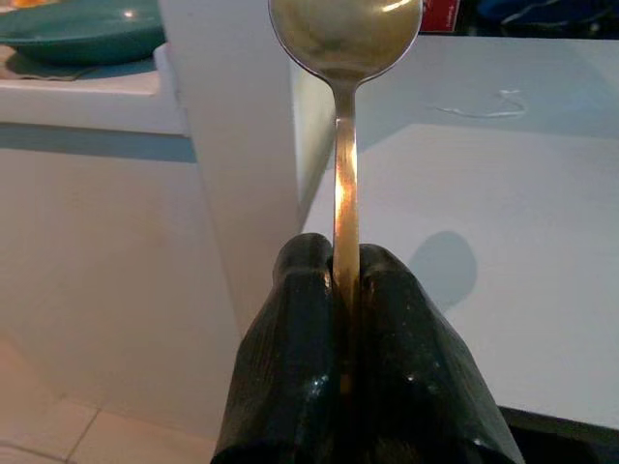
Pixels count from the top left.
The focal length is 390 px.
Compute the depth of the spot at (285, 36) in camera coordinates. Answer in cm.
About 11.8 cm.
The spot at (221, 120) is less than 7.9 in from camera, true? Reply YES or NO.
NO.
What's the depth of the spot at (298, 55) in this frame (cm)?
About 11.8 cm.
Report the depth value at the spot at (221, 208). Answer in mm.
About 350 mm.
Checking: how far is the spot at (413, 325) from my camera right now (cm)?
About 6.2 cm.
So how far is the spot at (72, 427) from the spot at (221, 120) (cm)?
About 92.0 cm.
